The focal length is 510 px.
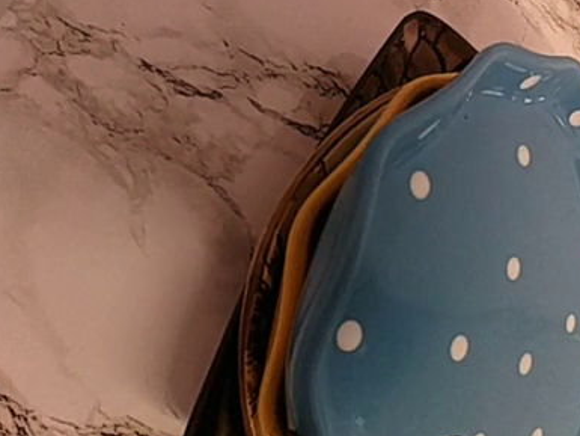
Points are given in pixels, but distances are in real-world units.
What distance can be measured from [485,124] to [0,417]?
0.180m

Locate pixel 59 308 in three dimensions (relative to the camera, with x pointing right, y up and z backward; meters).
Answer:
(-0.074, -0.029, -0.150)

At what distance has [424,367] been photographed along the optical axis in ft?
0.432

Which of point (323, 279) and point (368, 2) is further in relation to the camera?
point (368, 2)

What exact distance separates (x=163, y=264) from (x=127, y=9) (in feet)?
0.282

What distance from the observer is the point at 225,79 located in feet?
0.563

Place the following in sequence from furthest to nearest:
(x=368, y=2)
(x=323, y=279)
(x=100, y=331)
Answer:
(x=368, y=2) > (x=100, y=331) > (x=323, y=279)

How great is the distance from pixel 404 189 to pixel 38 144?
11.2cm

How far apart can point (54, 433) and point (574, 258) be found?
19.5cm

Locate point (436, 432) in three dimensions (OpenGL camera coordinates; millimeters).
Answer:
(40, -62, -134)

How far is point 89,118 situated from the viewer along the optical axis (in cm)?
15.4

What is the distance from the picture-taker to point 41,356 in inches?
5.80

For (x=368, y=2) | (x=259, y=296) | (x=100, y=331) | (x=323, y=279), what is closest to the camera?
(x=323, y=279)

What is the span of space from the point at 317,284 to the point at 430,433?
2.56 inches

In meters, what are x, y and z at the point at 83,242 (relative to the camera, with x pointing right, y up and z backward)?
(-0.066, -0.008, -0.154)

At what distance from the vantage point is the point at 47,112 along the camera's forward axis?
0.149m

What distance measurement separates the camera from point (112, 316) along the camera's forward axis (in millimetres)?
157

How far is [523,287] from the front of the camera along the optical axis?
15.4 cm

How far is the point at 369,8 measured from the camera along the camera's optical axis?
0.641ft

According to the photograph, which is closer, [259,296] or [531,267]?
[259,296]

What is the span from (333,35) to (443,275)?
4.14 inches

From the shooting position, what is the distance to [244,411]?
0.135 m

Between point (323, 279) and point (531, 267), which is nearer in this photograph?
point (323, 279)
